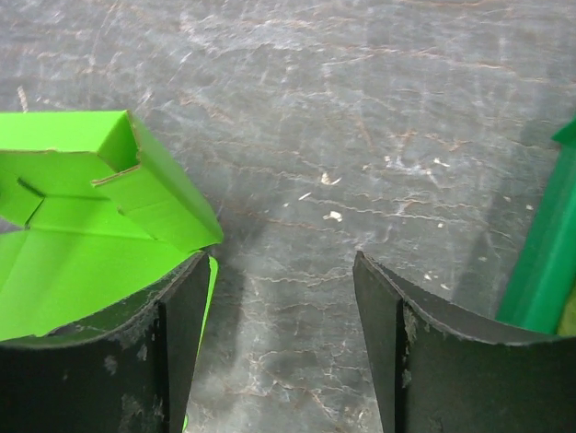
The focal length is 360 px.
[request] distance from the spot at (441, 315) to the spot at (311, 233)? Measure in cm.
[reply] 14.0cm
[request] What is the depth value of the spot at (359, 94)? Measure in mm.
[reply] It's about 248mm away.
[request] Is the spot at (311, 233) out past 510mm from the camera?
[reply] no
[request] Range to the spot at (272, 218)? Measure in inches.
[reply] Roughly 8.9in from the viewpoint.
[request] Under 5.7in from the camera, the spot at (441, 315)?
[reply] yes
